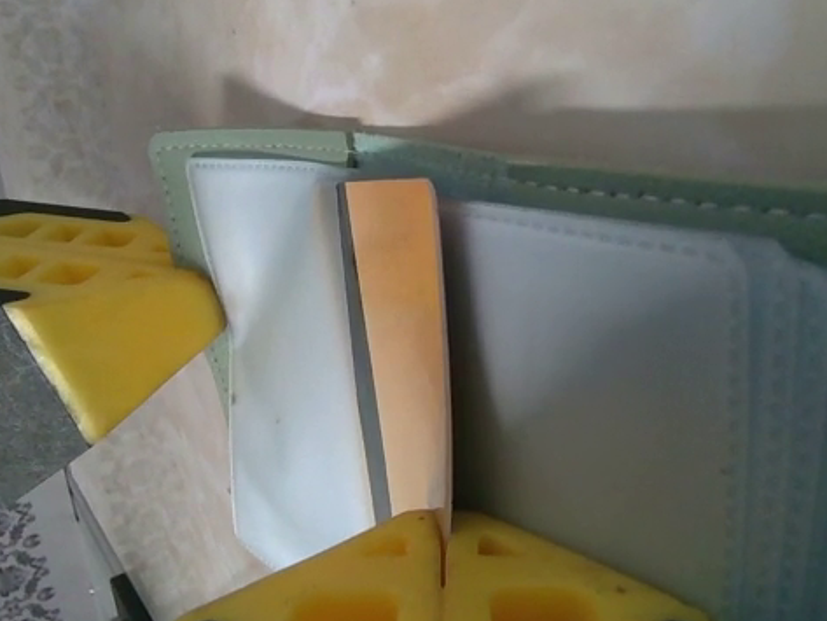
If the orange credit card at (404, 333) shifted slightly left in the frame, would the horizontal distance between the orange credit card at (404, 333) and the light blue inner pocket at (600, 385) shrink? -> no
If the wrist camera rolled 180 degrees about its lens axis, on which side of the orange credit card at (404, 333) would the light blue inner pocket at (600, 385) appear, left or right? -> left
